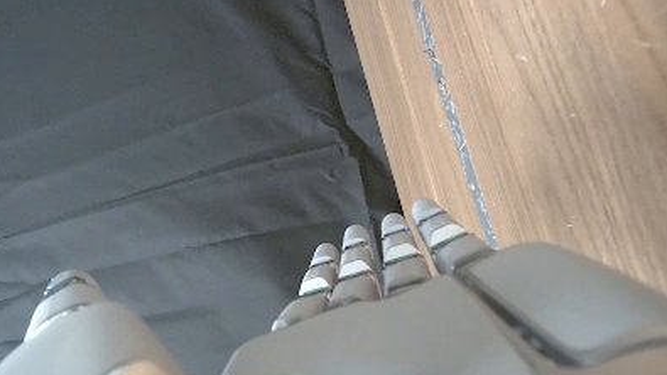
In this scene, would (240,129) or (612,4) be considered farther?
(240,129)

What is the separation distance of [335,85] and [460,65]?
1.121ft

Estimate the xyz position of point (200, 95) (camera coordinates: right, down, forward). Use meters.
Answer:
(-0.223, -0.139, 0.605)

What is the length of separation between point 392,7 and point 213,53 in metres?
0.34

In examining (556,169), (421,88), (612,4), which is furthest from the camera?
(421,88)

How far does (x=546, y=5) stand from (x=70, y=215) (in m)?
0.67

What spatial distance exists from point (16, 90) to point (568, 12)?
804 millimetres

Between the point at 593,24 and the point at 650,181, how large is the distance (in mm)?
59

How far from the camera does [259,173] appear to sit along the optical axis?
1.907 ft

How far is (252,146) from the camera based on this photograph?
58.9 cm

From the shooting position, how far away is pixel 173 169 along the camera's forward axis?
0.58 meters

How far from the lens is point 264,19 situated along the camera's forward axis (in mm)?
629

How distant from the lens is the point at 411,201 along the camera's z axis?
51.8cm

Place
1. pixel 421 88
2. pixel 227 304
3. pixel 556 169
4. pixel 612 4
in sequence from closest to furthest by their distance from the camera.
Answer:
pixel 612 4 < pixel 556 169 < pixel 421 88 < pixel 227 304

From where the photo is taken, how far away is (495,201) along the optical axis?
285mm

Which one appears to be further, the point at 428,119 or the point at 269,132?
the point at 269,132

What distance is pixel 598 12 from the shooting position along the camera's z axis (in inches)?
6.42

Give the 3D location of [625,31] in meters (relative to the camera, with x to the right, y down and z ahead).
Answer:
(0.102, -0.050, 0.154)

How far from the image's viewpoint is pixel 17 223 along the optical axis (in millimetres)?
570

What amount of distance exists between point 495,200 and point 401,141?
217 millimetres

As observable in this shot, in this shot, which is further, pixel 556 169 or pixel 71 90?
pixel 71 90

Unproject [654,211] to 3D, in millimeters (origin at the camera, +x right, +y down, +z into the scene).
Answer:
(118, 9, 159)

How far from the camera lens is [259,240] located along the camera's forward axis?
0.56 metres
